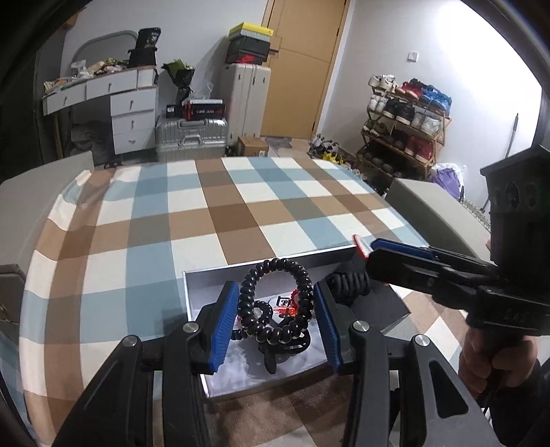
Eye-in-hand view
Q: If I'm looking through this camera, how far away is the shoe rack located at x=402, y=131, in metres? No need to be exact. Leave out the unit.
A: 1.2
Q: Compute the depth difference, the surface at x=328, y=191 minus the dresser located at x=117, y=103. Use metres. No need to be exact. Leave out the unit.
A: -0.5
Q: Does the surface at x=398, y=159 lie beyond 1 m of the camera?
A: Yes.
